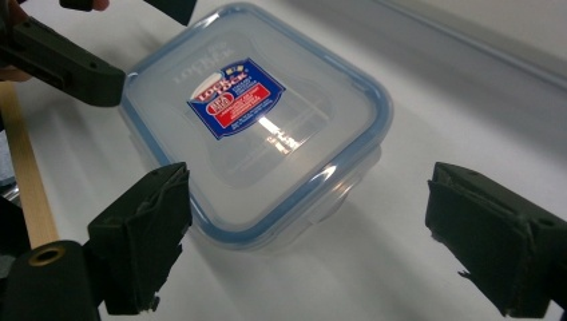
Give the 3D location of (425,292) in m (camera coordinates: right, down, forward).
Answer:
(0.062, 0.058, 0.126)

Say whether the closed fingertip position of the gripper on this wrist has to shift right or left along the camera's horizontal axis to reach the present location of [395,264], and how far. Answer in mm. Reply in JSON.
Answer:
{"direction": "right", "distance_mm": 43}

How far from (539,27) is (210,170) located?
194 millimetres

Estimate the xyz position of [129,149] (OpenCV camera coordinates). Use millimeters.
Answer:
(-105, -8, 198)

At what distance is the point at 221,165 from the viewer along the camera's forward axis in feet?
0.381

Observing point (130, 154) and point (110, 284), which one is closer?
point (110, 284)

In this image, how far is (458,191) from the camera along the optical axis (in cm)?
8.0

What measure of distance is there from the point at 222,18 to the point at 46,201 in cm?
16.6

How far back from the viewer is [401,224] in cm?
14.1

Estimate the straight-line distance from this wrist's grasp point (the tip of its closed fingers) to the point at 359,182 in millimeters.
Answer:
51

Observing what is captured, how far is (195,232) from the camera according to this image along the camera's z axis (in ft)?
0.528

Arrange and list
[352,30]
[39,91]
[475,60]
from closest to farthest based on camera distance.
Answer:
1. [475,60]
2. [352,30]
3. [39,91]

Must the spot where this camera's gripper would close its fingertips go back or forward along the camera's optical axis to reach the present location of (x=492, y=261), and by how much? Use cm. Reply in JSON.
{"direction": "back", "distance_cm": 4.3}

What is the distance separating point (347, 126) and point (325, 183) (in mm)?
25

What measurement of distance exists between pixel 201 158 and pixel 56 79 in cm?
7.2

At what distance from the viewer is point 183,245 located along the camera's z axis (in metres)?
0.158

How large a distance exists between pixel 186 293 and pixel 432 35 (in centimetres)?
21.7

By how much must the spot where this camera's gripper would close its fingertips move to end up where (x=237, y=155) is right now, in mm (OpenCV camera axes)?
(-27, -8, 4)

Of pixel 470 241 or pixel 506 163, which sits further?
pixel 506 163

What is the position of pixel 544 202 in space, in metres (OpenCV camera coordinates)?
(0.120, 0.020, 0.133)

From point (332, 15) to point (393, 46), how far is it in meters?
0.057

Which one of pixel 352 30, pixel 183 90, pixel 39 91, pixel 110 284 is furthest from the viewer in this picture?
pixel 39 91

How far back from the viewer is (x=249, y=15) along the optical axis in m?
0.157

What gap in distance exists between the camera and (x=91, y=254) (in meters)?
0.062

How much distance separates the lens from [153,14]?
271 mm

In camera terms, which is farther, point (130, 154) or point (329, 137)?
point (130, 154)

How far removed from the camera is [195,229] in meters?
0.161
